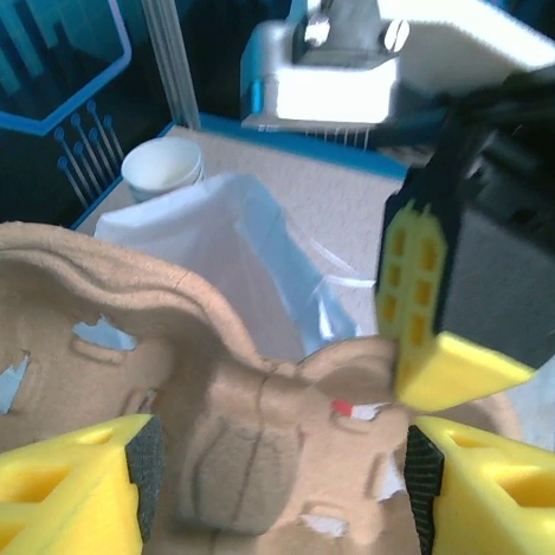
1. How much do I need to move up or down, in my own frame, to center the gripper on the brown pulp cup carrier (millimeters)?
down 42
2. How much lateral travel brings the tool tip in line with the brown pulp cup carrier (millimeters)?
left 5
3. What distance along the pointing axis separates the jaws from the brown pulp cup carrier (millimeters)? Just the number.
33
